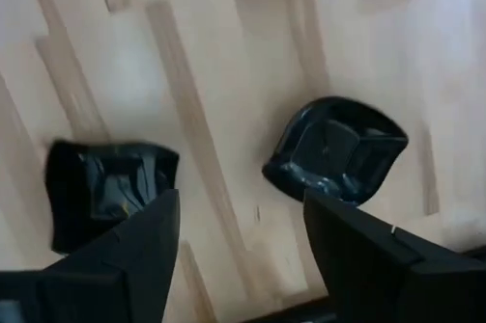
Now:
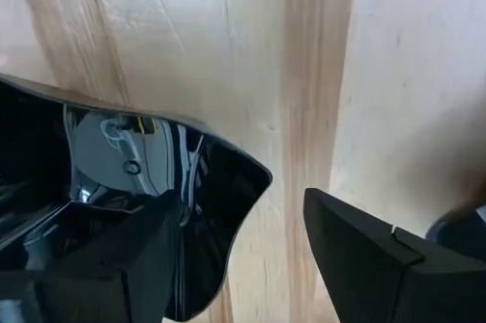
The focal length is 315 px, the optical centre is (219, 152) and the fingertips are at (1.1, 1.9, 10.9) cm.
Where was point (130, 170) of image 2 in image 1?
[122, 186]
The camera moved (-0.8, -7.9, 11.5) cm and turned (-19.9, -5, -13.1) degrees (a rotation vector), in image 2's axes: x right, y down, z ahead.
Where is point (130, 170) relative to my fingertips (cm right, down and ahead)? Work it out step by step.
Same point in image 1: (122, 186)
Lens distortion: small
Without the rotation = (122, 186) rotated by (19.9, 5, 13.1) degrees = (156, 56)
Shift in y = 56 - 170 = -114 px
Pixels from centre = 56 - 152 = -96 px
Depth = (focal length × move down - pixels from centre × move ahead) / shift = (315 × (-7.9) - (-96) × 11.5) / (-114) = (-2488.5 - (-1104)) / (-114) = -1384.5 / (-114) = 12.1 cm
Right of the camera = (x - centre x) × depth / focal length = (130 - 219) × 12.1 / 315 = -3.4 cm
Down from the camera = (y - centre y) × depth / focal length = (170 - 152) × 12.1 / 315 = 0.7 cm
From the fingertips = (right, down, depth) - fingertips = (-3.4, 0.7, 12.1) - (1.1, 1.9, 10.9) = (-4.5, -1.2, 1.2) cm
Between the fingers? no
